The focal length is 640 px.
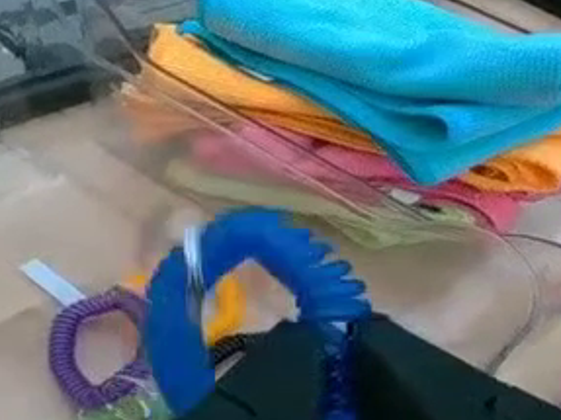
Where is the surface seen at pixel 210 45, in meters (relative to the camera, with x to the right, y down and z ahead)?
(-0.029, -0.066, 0.257)

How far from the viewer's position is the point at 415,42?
0.800 feet

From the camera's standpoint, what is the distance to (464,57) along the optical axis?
242 mm

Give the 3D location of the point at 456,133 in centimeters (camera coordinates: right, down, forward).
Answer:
(6.5, -2.8, 23.8)

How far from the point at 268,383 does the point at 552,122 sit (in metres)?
0.220

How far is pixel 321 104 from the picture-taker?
24.6 centimetres

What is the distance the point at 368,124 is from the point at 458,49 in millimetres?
45

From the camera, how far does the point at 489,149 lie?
252 millimetres

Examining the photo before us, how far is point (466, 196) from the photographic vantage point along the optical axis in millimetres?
273

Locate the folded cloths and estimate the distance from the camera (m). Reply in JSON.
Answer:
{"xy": [405, 83], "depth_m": 0.238}

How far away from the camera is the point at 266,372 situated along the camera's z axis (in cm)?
7.9

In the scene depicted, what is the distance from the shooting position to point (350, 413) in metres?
0.097

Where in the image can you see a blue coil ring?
(251, 286)

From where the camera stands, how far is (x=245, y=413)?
0.067m

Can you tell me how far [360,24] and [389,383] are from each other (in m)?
0.192
